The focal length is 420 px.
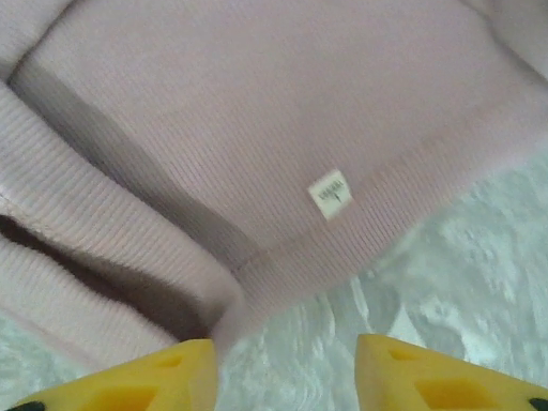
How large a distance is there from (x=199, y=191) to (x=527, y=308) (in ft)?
0.439

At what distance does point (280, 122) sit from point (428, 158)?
0.050 metres

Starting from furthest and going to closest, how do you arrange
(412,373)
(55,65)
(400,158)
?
(400,158), (55,65), (412,373)

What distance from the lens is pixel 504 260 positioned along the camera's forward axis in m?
0.152

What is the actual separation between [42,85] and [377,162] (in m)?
0.100

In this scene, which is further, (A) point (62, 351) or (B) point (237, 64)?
(A) point (62, 351)

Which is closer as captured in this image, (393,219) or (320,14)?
(320,14)

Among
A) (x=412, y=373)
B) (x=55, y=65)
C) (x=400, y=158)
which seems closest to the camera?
(x=412, y=373)

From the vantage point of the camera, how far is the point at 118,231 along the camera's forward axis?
0.124m

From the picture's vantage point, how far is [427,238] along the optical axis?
145 millimetres

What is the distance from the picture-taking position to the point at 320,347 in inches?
6.13

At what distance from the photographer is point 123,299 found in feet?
0.444

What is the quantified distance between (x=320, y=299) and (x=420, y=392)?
7.8 centimetres

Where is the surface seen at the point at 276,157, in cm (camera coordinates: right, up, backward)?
(0.1, 1.5, -12.8)

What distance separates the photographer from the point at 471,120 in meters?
0.131

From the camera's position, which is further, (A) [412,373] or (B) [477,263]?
(B) [477,263]

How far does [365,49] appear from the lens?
0.393ft

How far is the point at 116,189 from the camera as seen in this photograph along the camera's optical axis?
12.3 centimetres

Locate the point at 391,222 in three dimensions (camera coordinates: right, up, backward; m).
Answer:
(0.040, -0.006, -0.141)

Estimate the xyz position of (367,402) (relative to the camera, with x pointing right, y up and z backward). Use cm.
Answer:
(1.9, -4.0, -8.4)

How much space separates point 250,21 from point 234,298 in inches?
3.36

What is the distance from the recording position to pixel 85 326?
136 mm

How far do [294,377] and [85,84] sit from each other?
124 mm
